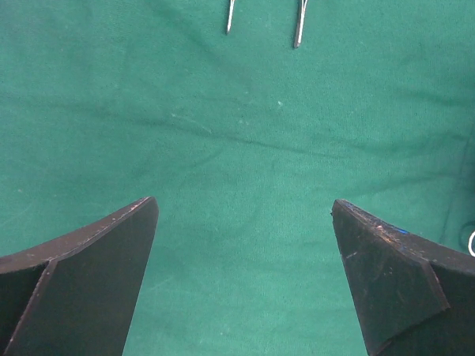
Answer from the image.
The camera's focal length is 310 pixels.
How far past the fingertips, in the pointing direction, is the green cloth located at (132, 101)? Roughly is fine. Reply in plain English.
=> The green cloth located at (132, 101) is 0.10 metres ahead.
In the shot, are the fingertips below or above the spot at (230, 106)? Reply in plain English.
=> In the shot, the fingertips are below the spot at (230, 106).
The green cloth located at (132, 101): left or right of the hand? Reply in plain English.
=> left
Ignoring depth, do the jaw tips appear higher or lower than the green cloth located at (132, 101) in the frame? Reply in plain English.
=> The jaw tips are lower in the frame.
